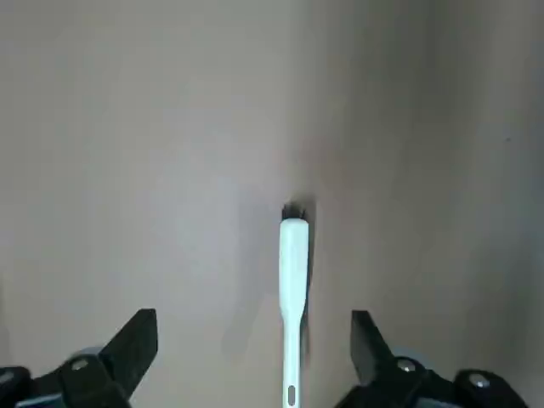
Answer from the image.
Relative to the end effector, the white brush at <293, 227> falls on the right.
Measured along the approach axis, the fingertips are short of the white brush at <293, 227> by 28.1 centimeters.
